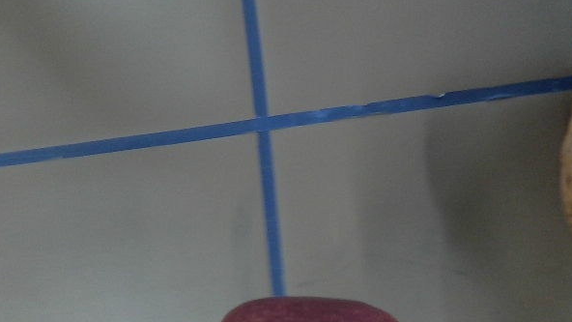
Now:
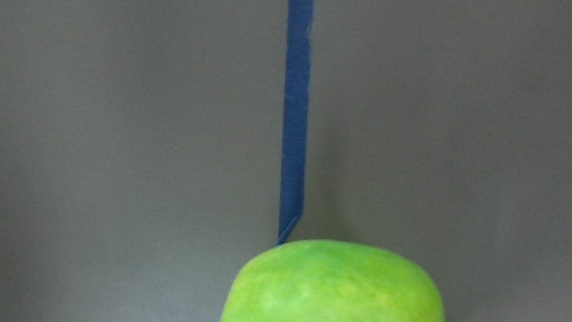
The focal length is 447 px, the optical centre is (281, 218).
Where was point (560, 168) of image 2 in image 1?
[85, 281]
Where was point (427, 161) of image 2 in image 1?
[21, 287]
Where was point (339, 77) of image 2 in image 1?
out of view
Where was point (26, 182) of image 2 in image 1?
out of view
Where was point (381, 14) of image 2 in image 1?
out of view
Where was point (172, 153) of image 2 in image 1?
out of view
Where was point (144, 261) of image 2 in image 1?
out of view
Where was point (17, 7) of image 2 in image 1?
out of view
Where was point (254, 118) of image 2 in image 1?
out of view
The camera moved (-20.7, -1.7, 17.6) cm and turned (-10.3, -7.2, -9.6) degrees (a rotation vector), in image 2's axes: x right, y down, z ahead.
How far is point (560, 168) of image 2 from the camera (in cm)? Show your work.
In image 1: (85, 281)
Lens distortion: small
With the camera's turn undone = (85, 281) rotated by (10.3, 7.2, 9.6) degrees = (148, 172)
Parallax in x = 148 - 560 = -412 px
Pixels from centre = 148 - 281 = -133 px
Depth = (focal length · move right - pixels from centre · move ahead) / parallax = (447 · (-20.7) - (-133) · 17.6) / (-412) = (-9252.9 - (-2340.8)) / (-412) = -6912.1 / (-412) = 16.8 cm
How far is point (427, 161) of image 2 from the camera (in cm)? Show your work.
In image 1: (21, 287)
Lens distortion: small
With the camera's turn undone = (21, 287) rotated by (10.3, 7.2, 9.6) degrees = (91, 168)
Parallax in x = 91 - 427 = -336 px
Pixels from centre = 91 - 281 = -190 px
Depth = (focal length · move right - pixels from centre · move ahead) / parallax = (447 · (-20.7) - (-190) · 17.6) / (-336) = (-9252.9 - (-3344)) / (-336) = -5908.9 / (-336) = 17.6 cm
